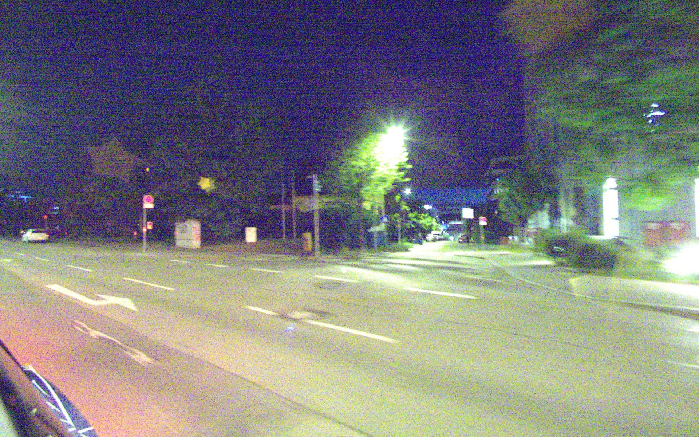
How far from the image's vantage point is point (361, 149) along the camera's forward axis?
23558 mm

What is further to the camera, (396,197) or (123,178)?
(396,197)

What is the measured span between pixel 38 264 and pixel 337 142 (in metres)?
16.5

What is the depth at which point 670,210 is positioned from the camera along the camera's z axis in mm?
16962

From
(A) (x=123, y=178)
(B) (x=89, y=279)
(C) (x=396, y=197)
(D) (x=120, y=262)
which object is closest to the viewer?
(B) (x=89, y=279)

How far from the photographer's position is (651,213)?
17.5m

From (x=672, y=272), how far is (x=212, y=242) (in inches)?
838

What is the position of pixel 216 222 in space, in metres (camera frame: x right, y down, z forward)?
(-8.07, 0.33, 23.00)

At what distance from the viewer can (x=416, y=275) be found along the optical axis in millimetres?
9905

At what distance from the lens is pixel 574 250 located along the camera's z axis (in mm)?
13386

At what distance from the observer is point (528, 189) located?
82.4 ft

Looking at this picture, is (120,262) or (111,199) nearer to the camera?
(120,262)

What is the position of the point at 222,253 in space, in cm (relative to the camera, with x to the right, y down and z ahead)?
(-602, 175, 1799)

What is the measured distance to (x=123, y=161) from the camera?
99.5ft

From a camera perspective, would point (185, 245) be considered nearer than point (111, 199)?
Yes

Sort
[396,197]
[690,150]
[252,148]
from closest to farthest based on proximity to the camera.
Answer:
1. [690,150]
2. [252,148]
3. [396,197]

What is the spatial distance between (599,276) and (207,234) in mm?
20090

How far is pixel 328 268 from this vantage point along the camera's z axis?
11.0 metres

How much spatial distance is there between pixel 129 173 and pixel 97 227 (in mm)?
11207

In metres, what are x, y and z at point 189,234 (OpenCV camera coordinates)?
(-9.32, 1.01, 21.94)

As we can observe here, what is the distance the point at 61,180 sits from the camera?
37772mm

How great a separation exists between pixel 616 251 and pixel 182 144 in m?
19.7

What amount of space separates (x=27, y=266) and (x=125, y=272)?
5.79 meters
